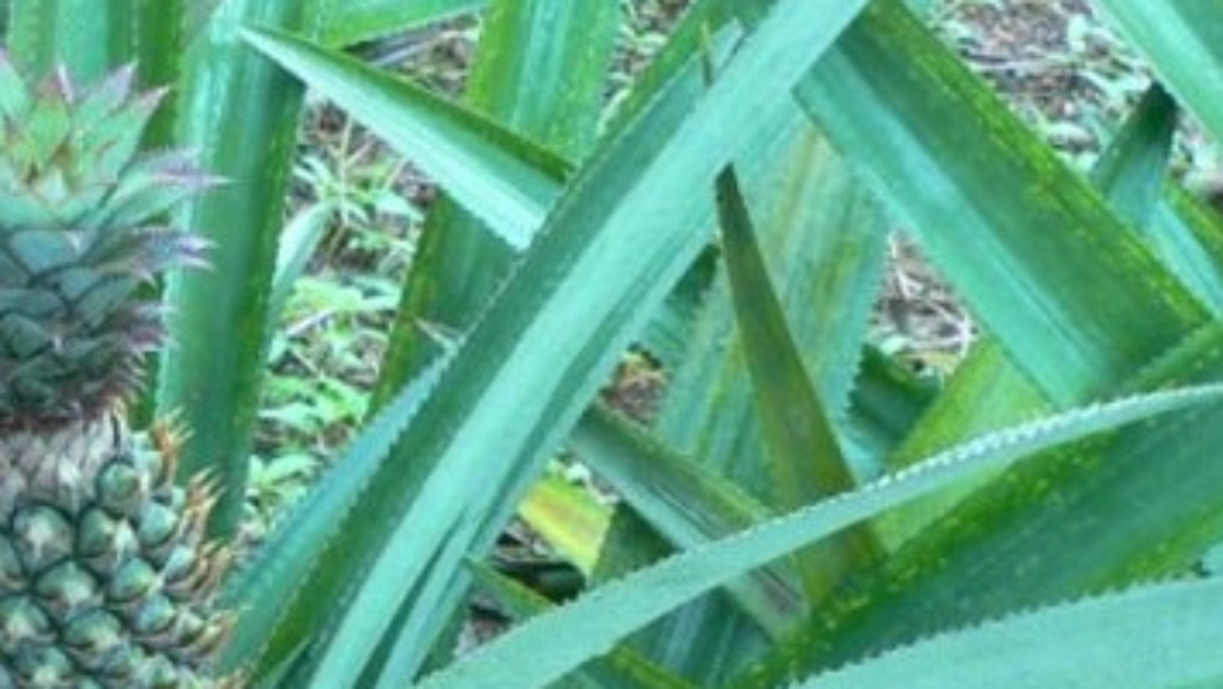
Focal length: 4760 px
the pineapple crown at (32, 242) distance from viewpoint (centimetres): 126
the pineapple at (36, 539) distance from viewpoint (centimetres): 130
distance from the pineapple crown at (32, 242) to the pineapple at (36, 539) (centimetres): 9
